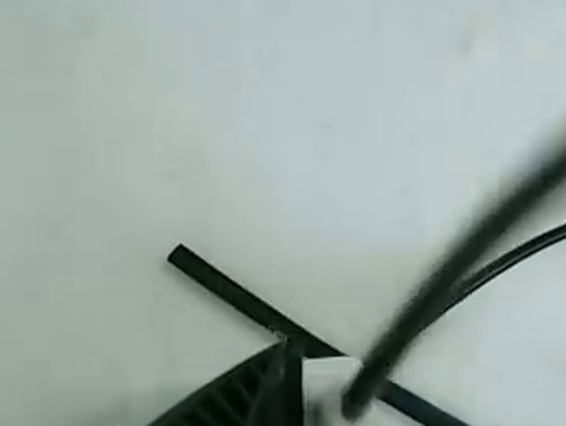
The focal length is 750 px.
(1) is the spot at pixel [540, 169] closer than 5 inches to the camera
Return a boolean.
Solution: false
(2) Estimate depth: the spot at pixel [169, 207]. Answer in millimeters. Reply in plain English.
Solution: The spot at pixel [169, 207] lies at roughly 181 millimeters from the camera.
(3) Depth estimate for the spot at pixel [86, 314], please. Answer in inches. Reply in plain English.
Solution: The range from the camera to the spot at pixel [86, 314] is 6.8 inches.
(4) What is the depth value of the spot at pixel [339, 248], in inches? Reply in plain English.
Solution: Looking through the camera, the spot at pixel [339, 248] is about 6.9 inches away.
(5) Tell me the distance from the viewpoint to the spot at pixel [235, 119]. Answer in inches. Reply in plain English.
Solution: The z-distance from the camera to the spot at pixel [235, 119] is 7.4 inches.
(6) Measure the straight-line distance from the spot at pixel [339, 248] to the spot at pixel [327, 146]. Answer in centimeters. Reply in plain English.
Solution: Between the spot at pixel [339, 248] and the spot at pixel [327, 146], the distance is 2.6 centimeters.
